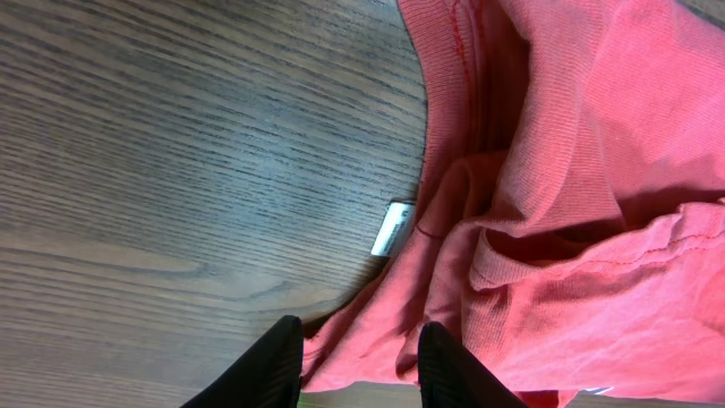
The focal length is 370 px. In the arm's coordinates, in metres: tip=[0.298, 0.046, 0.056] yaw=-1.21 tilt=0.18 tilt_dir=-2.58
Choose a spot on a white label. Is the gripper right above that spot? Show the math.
White label: pixel (397, 226)
Spot straight below the gripper: (356, 190)
Offset right in the picture ≈ 0.019 m
Offset up in the picture ≈ -0.019 m
Picture right, in the arm's axes = (cos(yaw), sin(yaw)) = (cos(-1.21), sin(-1.21)) = (0.353, -0.936)
Picture up, in the arm's axes = (-sin(yaw), cos(yaw)) = (0.936, 0.353)
Move = offset right * picture right + offset up * picture up = 0.019 * (0.353, -0.936) + (-0.019) * (0.936, 0.353) = (-0.011, -0.024) m
Goal = tip + move = (0.298, 0.046) + (-0.011, -0.024) = (0.287, 0.022) m
Length of the move = sqrt((-0.011)^2 + (-0.024)^2) = 0.026 m
Lined up (within 0.02 m)? 0.026 >= 0.02, so no
